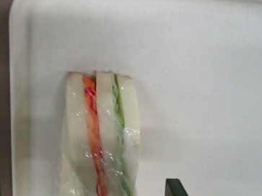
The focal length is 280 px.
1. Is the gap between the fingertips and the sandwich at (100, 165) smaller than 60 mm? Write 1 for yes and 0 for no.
1
